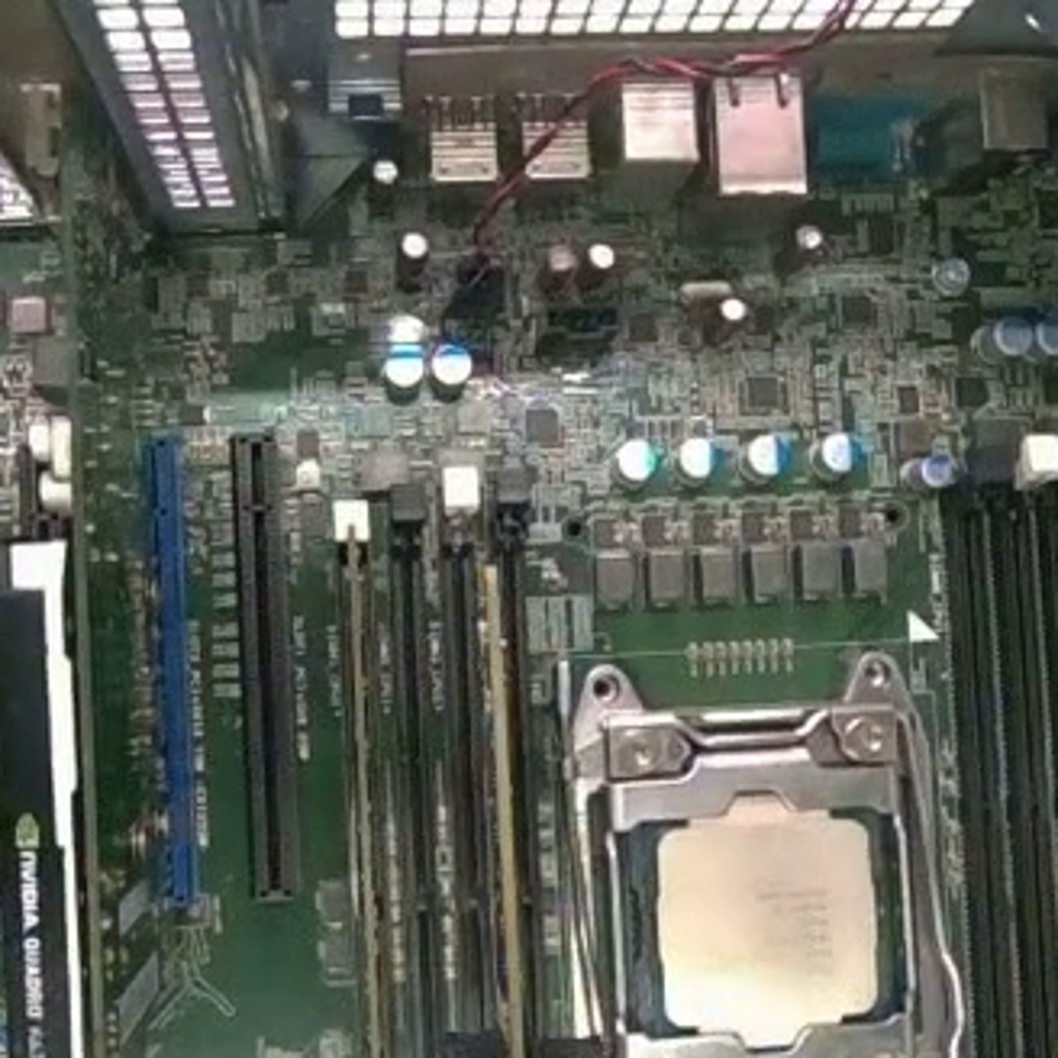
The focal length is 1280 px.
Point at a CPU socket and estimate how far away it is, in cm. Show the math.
Location: (762, 959)
Edge pixels: (570, 919), (941, 906)
Size in pixels = sqrt((941 - 570)^2 + (919 - 906)^2) = 371 px
Actual size: about 7.5 cm
Distance from the camera = focal length * actual size / size in pixels = 1280 * 7.5 / 371 = 25.9 cm
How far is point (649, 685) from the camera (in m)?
0.258
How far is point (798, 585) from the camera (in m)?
0.259
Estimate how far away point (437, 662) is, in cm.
25.4
